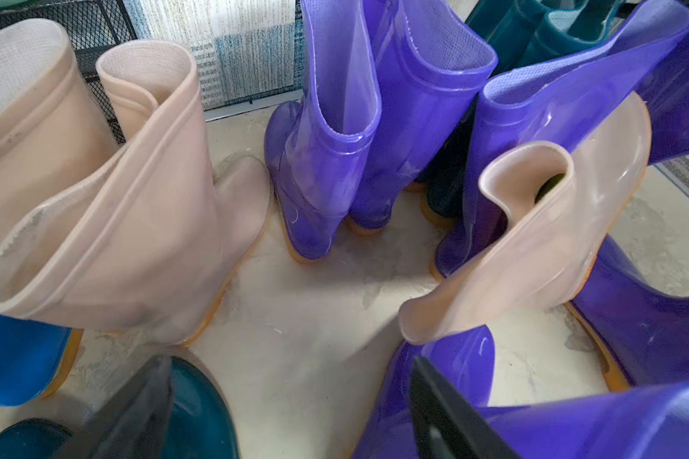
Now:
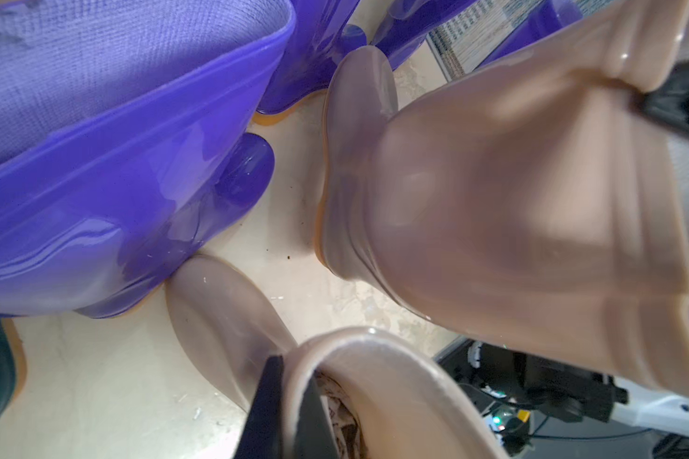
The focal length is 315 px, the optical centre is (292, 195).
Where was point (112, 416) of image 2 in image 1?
out of view
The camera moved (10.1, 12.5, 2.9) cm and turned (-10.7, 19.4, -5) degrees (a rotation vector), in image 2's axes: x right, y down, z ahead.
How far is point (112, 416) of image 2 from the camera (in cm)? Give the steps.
Same point in image 1: out of view, so can't triangulate
Depth ≈ 27.7 cm
